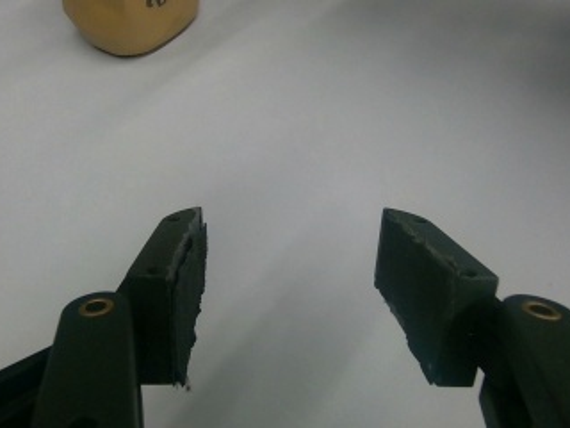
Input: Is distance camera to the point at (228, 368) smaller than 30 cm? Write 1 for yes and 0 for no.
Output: 1
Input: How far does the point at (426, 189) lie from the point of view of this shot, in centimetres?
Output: around 20.6 cm
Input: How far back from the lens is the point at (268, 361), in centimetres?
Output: around 15.8 cm
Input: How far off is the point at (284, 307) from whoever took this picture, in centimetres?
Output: around 17.0 cm
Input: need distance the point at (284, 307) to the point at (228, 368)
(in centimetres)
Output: around 3.4 cm
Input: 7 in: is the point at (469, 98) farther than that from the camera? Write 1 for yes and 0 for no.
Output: 1
